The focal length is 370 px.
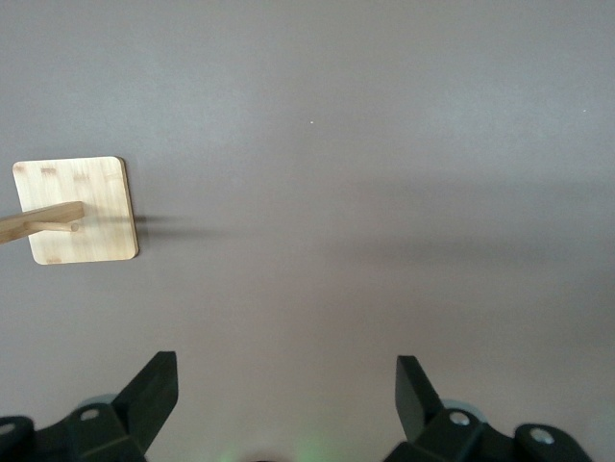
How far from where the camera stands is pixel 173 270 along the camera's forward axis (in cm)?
60.5

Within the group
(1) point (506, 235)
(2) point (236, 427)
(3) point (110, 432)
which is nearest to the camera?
(3) point (110, 432)

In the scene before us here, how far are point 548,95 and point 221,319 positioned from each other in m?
0.630

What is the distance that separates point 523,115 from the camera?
0.573 metres

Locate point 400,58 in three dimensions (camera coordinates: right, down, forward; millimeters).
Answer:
(132, -260, 545)

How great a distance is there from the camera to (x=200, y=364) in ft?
2.120

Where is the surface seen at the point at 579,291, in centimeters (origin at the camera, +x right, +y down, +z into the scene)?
(47.1, 9.8, 64.5)

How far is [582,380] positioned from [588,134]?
0.446 m

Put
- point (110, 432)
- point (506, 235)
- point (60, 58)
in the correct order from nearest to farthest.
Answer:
point (110, 432) < point (60, 58) < point (506, 235)

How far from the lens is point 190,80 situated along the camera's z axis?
540mm

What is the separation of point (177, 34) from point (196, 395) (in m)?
0.586

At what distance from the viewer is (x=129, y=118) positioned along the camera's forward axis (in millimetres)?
548

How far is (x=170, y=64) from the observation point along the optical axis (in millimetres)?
534

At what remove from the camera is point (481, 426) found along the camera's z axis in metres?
0.106

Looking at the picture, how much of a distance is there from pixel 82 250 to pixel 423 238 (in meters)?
0.544

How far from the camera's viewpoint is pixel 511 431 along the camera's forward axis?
2.311ft

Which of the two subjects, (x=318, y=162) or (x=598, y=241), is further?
(x=598, y=241)

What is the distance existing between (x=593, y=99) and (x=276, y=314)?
0.606 meters

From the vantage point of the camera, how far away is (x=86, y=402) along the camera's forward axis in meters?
0.654

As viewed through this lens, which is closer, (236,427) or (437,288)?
(437,288)

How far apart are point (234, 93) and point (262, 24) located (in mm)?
103

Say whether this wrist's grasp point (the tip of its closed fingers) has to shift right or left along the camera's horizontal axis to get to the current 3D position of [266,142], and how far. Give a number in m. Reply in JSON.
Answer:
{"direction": "left", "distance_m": 0.056}

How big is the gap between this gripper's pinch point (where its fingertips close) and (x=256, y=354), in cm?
51.1

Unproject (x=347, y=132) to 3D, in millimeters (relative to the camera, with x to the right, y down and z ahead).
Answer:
(56, -156, 567)

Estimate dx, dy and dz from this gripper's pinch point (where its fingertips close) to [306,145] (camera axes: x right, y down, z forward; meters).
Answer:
(0.004, -0.198, 0.404)

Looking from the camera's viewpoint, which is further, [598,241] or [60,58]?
[598,241]

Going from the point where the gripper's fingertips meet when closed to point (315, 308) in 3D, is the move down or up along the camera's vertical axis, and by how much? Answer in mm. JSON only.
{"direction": "down", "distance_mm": 62}
